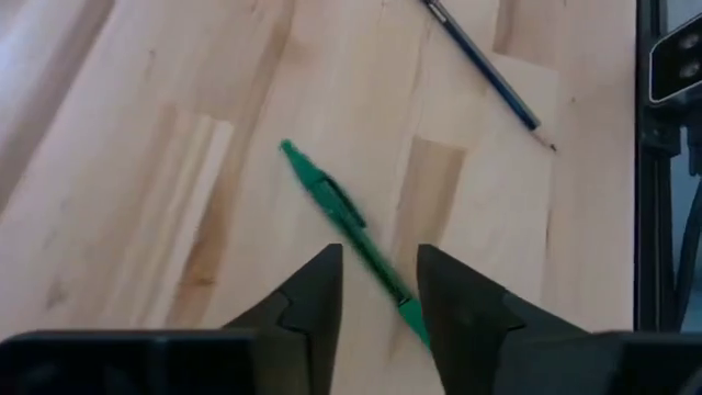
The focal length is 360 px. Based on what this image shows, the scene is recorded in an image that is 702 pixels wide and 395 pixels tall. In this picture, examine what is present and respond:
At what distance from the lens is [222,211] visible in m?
0.19

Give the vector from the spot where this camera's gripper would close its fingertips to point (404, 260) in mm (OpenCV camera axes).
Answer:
(17, 13, 81)

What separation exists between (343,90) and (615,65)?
0.614 ft

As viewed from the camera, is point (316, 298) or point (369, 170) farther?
point (369, 170)

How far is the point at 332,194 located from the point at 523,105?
13.4cm

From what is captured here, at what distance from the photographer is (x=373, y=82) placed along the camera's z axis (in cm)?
21.5

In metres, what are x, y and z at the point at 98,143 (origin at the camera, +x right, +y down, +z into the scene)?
(-0.137, -0.031, 0.188)

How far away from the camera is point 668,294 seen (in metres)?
0.20

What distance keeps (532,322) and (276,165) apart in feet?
0.52

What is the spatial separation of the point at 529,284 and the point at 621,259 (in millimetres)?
61

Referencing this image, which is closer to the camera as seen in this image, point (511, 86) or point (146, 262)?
point (146, 262)

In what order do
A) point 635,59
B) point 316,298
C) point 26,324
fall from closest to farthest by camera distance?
point 316,298 < point 26,324 < point 635,59

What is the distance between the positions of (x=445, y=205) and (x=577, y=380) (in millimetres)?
162

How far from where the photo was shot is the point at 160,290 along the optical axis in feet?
0.57

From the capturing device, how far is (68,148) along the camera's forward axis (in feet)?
0.61

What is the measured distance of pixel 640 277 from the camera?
20.2 centimetres

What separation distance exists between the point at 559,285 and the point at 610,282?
0.03 metres

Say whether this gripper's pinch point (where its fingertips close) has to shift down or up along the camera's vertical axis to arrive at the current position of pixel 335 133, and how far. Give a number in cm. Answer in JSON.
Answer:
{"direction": "up", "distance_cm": 5.8}

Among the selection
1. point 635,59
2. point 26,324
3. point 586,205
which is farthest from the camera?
point 635,59

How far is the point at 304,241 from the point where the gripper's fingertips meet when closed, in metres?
0.09

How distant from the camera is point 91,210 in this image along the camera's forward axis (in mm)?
180

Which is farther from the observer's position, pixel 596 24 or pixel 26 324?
pixel 596 24

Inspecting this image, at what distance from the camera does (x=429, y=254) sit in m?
0.10

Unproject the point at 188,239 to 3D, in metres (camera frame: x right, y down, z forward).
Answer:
(-0.085, 0.020, 0.182)

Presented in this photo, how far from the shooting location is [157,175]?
188mm

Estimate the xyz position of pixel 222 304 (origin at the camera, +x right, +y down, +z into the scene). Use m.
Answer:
(-0.065, 0.052, 0.176)

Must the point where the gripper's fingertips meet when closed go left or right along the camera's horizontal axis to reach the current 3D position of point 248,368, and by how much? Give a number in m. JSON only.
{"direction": "left", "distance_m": 0.020}
